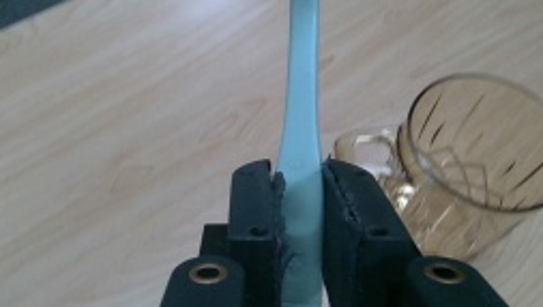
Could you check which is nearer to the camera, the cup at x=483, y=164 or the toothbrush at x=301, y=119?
the toothbrush

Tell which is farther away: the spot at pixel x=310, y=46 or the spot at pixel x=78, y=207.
the spot at pixel x=78, y=207

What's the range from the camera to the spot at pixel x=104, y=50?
37.5 cm

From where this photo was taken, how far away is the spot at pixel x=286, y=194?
10.3 cm

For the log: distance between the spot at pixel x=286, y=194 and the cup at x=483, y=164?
20.4 cm

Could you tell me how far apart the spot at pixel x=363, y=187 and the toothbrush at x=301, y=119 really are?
2.1 cm

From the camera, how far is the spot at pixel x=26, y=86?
35.0 cm

